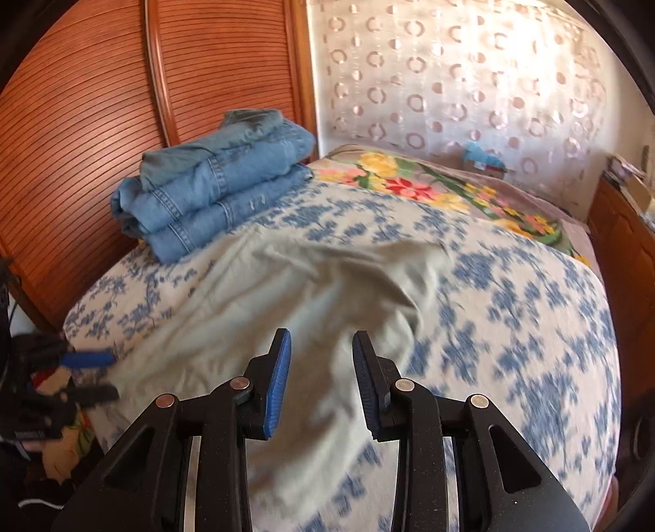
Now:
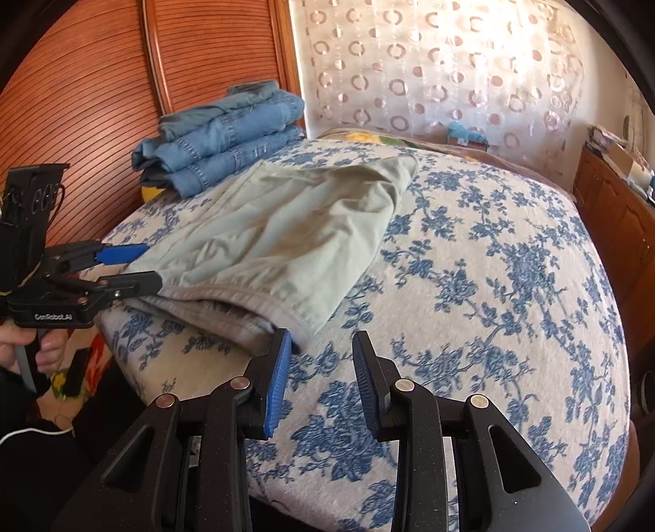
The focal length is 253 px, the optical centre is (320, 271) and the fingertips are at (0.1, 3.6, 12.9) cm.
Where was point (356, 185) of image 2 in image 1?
[371, 303]
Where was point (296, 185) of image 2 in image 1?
[295, 276]
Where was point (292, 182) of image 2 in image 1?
[291, 271]
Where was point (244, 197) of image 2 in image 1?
[232, 287]
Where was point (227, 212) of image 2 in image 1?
[211, 313]
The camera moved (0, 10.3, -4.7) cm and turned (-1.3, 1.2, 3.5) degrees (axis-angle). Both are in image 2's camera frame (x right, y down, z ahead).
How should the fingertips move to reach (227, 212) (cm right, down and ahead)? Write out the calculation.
Same point in image 1: (211, 313)
Lens distortion: too large to triangulate
Depth by eye ~ 25.6 cm
Right of the camera ~ -10.1 cm
Down from the camera ~ -6.4 cm
Offset = (right, down, depth) - fingertips = (-10.1, -6.4, 25.6) - (0.1, 3.6, 12.9) = (-10.2, -10.0, 12.7) cm
If I closed now, would that point be between the fingertips? no
